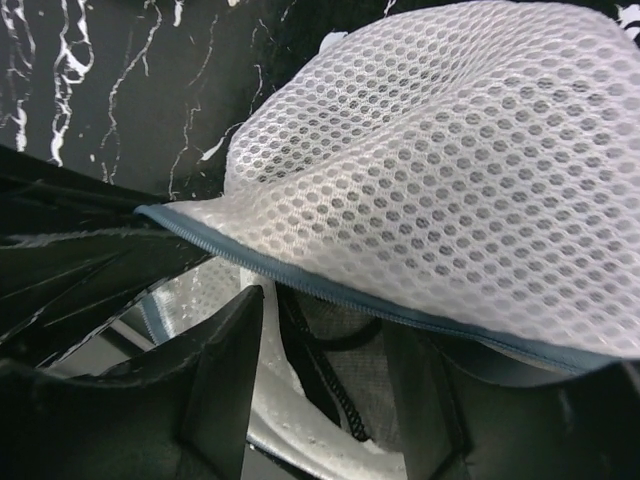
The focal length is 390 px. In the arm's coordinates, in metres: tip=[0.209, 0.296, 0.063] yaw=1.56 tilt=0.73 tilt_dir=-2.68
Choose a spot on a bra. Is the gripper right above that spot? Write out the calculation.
Bra: at (340, 403)
Going straight down, the gripper lands at: (359, 260)
Offset right in the picture ~ 0.008 m, after correcting for the viewing angle (in raw pixels, the point is left of the landing spot)
Offset up in the picture ~ -0.046 m
Picture right, in the arm's axes = (cos(yaw), sin(yaw)) = (cos(1.56), sin(1.56)) = (0.011, 1.000)
Picture up, in the arm's axes = (-sin(yaw), cos(yaw)) = (-1.000, 0.011)
Move = offset right * picture right + offset up * picture up = 0.008 * (0.011, 1.000) + (-0.046) * (-1.000, 0.011) = (0.046, 0.007) m
Goal = tip + move = (0.209, 0.296) + (0.046, 0.007) = (0.255, 0.303) m
Length of the move = sqrt(0.046**2 + 0.007**2) = 0.047 m
Lined up (within 0.02 m)? 0.047 >= 0.02, so no
